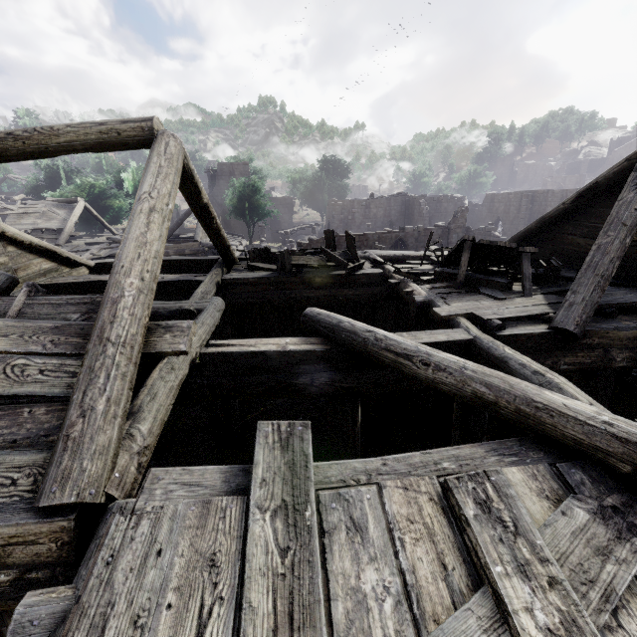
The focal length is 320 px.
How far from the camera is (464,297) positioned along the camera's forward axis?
255 inches

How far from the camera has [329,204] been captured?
43094 mm

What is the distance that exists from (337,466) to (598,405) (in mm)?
2809

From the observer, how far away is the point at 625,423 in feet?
8.61

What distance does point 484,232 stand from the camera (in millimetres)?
28391

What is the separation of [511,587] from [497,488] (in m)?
0.64

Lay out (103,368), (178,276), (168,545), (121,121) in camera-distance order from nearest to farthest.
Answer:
1. (168,545)
2. (103,368)
3. (121,121)
4. (178,276)

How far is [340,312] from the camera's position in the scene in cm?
1185

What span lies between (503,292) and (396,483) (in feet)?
17.7

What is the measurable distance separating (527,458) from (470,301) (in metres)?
3.97

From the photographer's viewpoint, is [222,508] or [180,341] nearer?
[222,508]

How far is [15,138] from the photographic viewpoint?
4941 millimetres

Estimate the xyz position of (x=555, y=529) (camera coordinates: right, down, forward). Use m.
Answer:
(1.67, 1.48, 2.24)

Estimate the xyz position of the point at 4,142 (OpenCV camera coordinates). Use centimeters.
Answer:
(-488, -273, 495)

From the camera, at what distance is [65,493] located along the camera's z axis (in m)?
2.30

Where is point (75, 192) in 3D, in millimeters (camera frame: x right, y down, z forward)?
(-23005, -11903, 30109)

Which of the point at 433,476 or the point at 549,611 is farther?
the point at 433,476

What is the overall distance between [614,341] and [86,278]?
11336mm

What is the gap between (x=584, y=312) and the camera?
500 centimetres

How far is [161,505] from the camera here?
2.41 meters

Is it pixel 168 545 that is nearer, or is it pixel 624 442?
pixel 168 545

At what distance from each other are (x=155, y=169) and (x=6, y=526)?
13.7 feet

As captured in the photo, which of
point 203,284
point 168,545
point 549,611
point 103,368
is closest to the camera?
point 549,611
